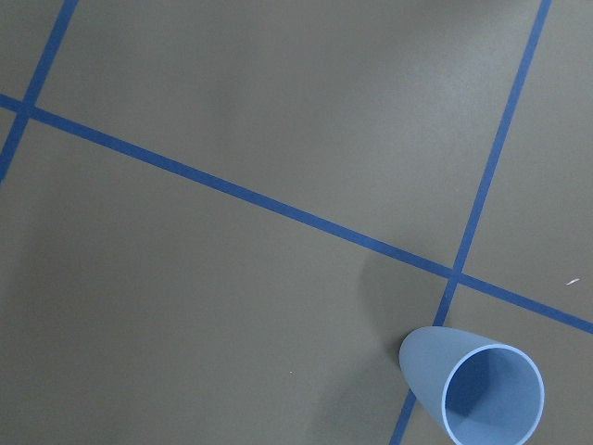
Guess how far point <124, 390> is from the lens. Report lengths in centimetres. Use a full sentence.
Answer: Relative to the camera, point <124, 390> sits at a depth of 36 centimeters.
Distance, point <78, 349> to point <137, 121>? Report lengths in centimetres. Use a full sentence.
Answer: Point <78, 349> and point <137, 121> sit about 20 centimeters from each other.
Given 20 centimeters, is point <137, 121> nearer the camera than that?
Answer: nope
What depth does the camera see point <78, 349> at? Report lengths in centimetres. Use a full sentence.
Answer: The image puts point <78, 349> at a depth of 36 centimeters.
